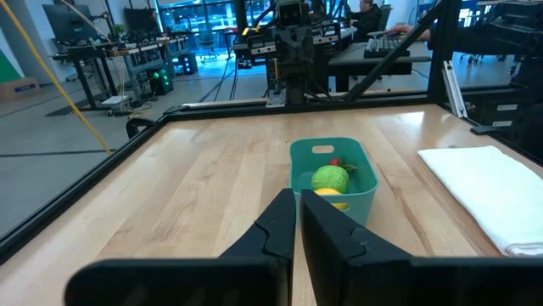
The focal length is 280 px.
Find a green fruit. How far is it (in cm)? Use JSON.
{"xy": [331, 177], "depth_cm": 36.7}
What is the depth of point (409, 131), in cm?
56.7
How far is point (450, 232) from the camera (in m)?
0.307
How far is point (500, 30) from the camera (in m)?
0.746
